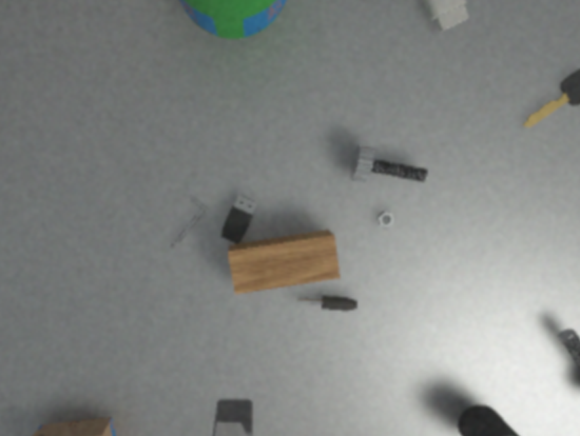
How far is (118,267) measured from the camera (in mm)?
375

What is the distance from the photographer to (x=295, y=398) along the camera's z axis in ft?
1.297

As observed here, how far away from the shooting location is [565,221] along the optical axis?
39.5 centimetres

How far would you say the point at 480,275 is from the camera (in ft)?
1.295

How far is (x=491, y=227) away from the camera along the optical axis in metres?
0.391

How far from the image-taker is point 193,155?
370mm

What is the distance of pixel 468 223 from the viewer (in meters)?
0.390
